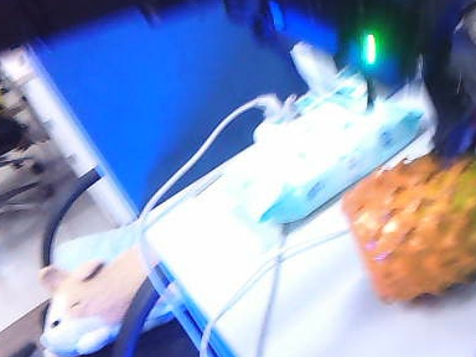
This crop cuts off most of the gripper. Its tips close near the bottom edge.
My fingers vs the pineapple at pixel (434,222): how far apart, left to right? I need it in centimeters. 9.0 cm right
Determine if the end effector, advanced 20 cm along its pointing direction, would still be short of the pineapple. Yes
